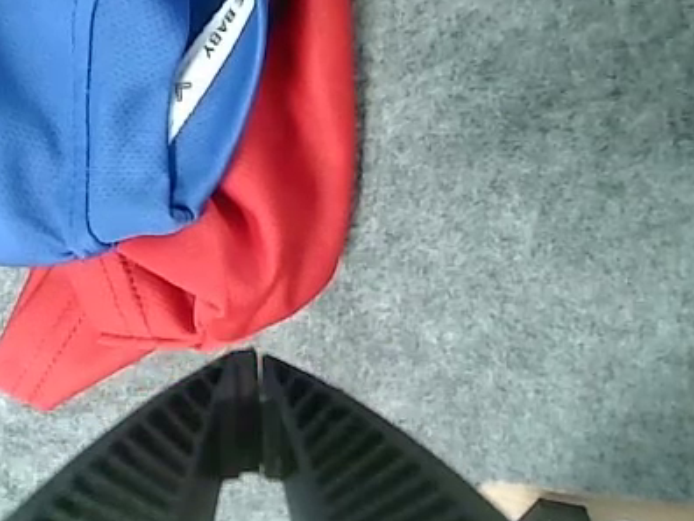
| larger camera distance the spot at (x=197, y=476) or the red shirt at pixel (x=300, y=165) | red shirt at pixel (x=300, y=165) |
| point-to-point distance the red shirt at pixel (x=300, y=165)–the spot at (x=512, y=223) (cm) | 6.1 |
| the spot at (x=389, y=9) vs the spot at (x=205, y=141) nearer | spot at (x=205, y=141) |
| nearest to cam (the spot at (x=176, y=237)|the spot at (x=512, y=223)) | spot at (x=176, y=237) |
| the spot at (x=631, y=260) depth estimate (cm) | 21.7 |
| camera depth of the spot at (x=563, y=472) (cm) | 22.9 |
